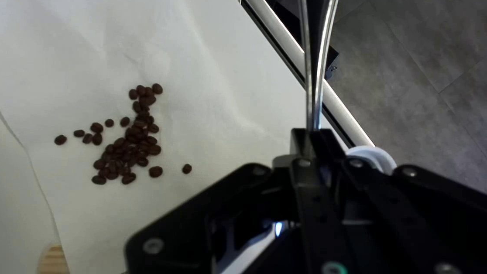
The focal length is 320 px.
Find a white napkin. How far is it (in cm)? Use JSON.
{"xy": [109, 25], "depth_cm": 29.6}
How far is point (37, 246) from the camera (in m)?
0.277
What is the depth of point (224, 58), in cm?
30.4
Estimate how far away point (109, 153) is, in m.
0.284
